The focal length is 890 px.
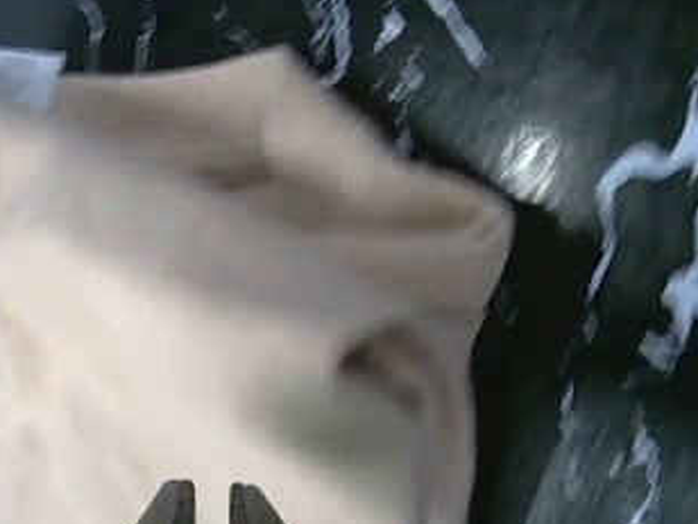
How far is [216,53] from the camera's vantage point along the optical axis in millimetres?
193

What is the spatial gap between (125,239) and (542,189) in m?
0.08

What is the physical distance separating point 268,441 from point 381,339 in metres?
0.03

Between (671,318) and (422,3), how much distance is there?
68 mm

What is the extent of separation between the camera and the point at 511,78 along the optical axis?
6.25 inches

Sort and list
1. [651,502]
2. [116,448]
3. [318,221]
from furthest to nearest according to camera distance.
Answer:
[116,448], [318,221], [651,502]

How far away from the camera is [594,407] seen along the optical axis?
0.528ft

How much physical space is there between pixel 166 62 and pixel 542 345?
10.3 cm

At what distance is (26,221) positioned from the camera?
19.9cm

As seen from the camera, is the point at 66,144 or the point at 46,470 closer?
the point at 66,144

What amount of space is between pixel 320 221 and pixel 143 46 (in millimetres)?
62

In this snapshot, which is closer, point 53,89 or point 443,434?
point 443,434

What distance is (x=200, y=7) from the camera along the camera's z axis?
7.60 inches

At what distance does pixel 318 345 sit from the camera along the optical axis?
0.525ft

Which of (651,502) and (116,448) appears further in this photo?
(116,448)

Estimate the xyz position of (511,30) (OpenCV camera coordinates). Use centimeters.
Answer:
(2.6, -3.7, 15.7)

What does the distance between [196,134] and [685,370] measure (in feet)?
0.36

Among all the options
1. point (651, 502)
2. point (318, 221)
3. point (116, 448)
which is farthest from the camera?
point (116, 448)

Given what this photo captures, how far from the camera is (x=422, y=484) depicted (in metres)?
0.17

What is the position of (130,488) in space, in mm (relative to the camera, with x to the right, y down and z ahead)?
(-52, 54, 203)

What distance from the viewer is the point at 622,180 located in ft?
0.50

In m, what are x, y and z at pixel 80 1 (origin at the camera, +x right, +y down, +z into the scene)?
(-0.064, -0.062, 0.213)

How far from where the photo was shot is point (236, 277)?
0.17 m
